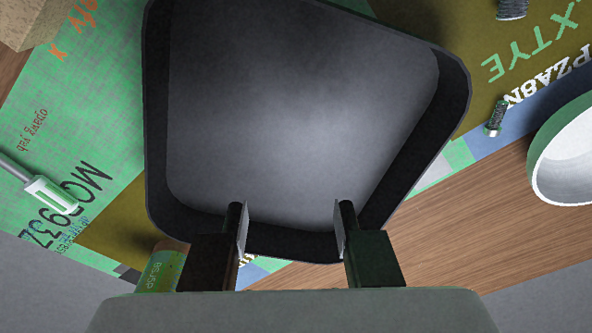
Question: What distance lies between the tray near (289, 118) and the tips of the gripper? Report lengths in millimetres.
Answer: ~81 mm

Question: Nearer to the end effector: the bolt near (496, 119) or the screwdriver near (42, 188)?
Answer: The bolt

Question: Is the spot at pixel (425, 242) located at the right of the gripper, in this picture? (Y/N)
Answer: Y

Question: Determine if the end effector, advanced 170 mm along its pointing direction, would still be short of the spot at pixel (190, 113). (Y/N)
Answer: N

